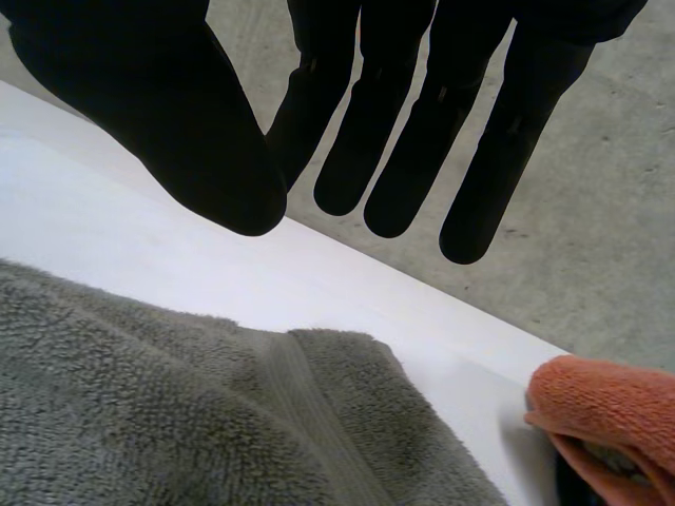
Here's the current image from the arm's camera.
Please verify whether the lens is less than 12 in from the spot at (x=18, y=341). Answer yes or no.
yes

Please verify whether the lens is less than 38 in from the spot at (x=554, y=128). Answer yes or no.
yes

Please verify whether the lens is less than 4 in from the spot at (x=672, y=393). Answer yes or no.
no

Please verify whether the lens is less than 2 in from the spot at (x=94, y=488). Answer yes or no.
no

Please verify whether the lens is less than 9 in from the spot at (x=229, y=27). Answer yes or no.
no

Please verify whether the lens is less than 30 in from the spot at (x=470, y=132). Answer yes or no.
yes

